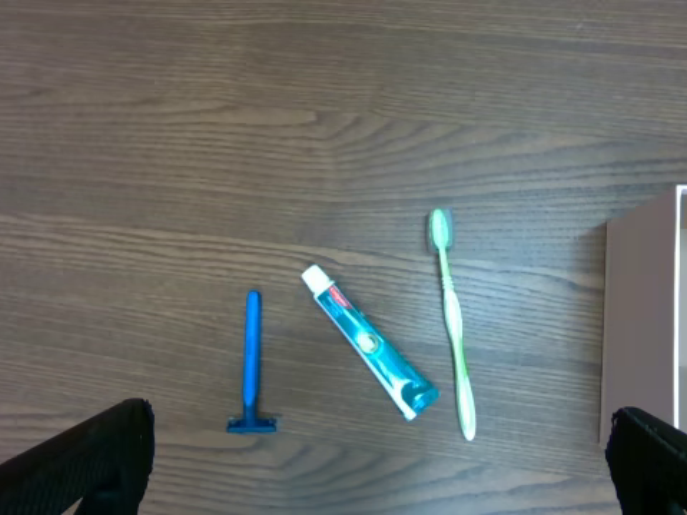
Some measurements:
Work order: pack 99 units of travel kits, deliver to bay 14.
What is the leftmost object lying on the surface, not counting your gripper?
A blue razor
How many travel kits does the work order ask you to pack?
The work order asks for 99 units.
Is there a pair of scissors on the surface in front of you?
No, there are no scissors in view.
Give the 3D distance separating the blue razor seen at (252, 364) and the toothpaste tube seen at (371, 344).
about 97 millimetres
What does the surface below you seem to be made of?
Wood or wood-look laminate
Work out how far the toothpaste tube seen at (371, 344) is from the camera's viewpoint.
about 368 millimetres
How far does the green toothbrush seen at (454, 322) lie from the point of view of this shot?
about 370 millimetres
